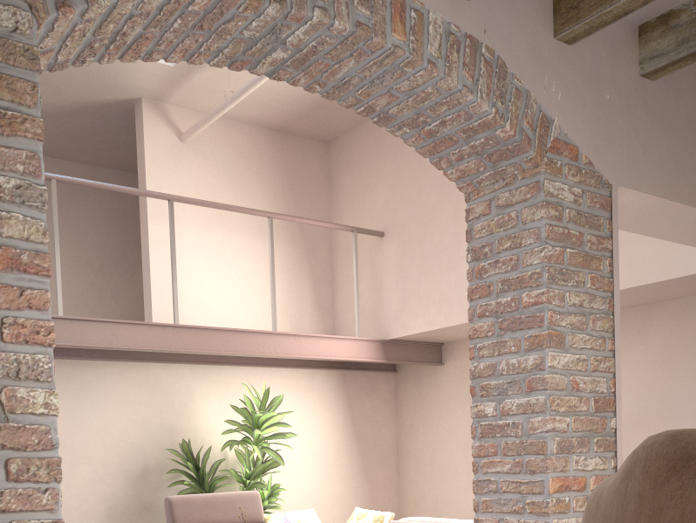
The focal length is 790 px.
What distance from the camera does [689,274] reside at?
16.6 ft

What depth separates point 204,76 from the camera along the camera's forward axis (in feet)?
22.9

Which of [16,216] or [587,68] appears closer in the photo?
[16,216]

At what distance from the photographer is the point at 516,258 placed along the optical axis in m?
3.12

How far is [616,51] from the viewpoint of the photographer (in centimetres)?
348

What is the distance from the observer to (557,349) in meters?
2.98

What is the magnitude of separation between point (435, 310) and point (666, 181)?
134 inches

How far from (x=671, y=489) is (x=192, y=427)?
635 cm

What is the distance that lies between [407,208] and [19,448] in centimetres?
576

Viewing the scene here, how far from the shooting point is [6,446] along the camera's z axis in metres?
1.75

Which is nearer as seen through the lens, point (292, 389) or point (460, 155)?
point (460, 155)

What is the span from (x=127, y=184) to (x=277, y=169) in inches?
75.0

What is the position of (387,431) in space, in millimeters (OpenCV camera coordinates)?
(412, 1697, 8007)

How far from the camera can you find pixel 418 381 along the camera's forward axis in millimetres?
7914

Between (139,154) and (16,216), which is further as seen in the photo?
(139,154)

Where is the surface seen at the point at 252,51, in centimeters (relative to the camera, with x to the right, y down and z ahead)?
(-30, -62, 272)

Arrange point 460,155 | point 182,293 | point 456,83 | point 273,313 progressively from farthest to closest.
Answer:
point 182,293 → point 273,313 → point 460,155 → point 456,83

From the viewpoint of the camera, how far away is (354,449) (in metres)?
7.71

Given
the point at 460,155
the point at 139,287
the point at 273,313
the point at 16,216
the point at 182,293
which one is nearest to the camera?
the point at 16,216

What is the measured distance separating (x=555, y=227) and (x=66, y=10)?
1.79 meters

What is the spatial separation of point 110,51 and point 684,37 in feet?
7.20

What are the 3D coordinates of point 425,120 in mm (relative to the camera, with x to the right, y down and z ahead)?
(276, -482, 3087)

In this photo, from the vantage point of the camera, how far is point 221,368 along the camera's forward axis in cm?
703
